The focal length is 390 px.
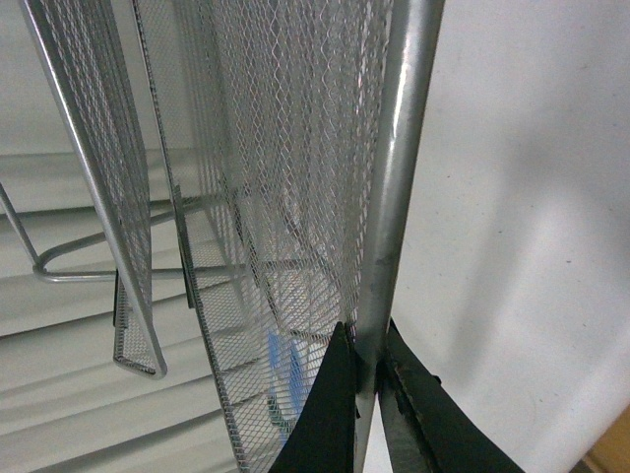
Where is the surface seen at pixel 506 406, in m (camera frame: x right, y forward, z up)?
(0.086, 0.175, -0.074)

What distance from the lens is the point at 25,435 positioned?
1.994 ft

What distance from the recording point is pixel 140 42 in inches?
12.23

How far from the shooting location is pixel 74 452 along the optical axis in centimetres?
67.4

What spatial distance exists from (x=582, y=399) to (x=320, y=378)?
0.120 metres

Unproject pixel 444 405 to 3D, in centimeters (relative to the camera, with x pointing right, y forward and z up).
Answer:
(2.3, 7.0, -2.9)

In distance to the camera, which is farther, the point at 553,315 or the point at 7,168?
the point at 7,168

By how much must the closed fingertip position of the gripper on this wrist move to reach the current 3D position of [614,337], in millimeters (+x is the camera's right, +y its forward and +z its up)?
(89, 25, -9)

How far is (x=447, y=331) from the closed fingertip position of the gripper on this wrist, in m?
0.123

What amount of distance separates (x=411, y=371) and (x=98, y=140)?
0.509ft

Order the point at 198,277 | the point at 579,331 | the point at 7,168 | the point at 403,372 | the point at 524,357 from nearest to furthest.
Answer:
the point at 403,372 < the point at 579,331 < the point at 524,357 < the point at 198,277 < the point at 7,168

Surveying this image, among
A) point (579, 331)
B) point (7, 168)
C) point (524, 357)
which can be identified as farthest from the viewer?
point (7, 168)

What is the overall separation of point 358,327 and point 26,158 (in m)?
0.484

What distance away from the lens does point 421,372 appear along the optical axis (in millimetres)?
77

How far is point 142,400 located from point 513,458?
2.177ft

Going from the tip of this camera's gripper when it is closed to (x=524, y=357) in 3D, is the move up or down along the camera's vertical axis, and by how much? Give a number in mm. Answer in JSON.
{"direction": "down", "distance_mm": 25}

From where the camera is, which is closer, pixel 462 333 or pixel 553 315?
pixel 553 315

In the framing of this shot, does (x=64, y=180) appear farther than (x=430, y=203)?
Yes

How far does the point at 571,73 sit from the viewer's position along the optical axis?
4.72 inches

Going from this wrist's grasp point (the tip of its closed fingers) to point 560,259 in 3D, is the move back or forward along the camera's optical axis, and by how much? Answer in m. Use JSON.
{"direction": "forward", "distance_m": 0.036}

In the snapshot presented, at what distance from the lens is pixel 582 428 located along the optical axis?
5.65 inches

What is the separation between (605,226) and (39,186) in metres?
0.517

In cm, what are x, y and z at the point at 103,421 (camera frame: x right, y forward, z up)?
(-36.3, 66.7, -31.0)

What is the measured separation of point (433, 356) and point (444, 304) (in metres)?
0.037

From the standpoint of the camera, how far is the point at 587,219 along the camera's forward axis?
0.124m

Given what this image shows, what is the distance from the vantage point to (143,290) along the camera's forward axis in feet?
0.653

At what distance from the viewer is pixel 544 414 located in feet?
0.513
